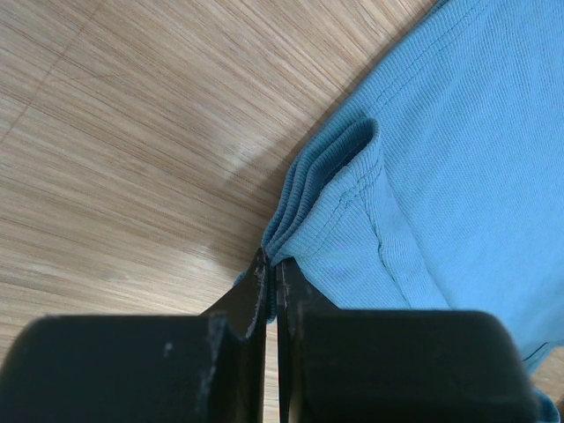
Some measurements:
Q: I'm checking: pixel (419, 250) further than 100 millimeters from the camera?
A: yes
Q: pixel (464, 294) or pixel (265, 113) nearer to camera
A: pixel (265, 113)
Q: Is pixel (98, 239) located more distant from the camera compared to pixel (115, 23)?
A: yes
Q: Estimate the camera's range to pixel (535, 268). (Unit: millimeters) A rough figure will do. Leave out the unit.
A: 274
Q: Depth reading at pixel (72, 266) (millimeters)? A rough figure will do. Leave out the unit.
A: 130
